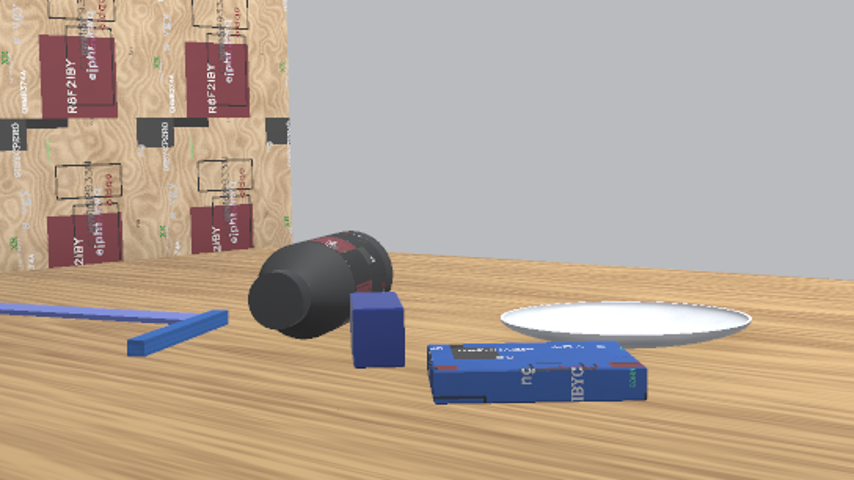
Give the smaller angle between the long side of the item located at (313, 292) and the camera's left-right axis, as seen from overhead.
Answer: Around 77 degrees.
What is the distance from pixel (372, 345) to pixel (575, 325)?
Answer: Around 15.6cm.
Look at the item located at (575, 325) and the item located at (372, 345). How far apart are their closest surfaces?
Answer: Around 5.6cm.
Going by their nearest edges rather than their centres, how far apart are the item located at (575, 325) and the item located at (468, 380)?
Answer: Around 3.7cm.
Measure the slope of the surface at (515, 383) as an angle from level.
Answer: Around 90 degrees.
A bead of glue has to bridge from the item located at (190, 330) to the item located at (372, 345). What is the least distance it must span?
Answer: Around 9.6cm.
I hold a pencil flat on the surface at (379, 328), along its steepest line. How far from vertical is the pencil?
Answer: Around 0 degrees.
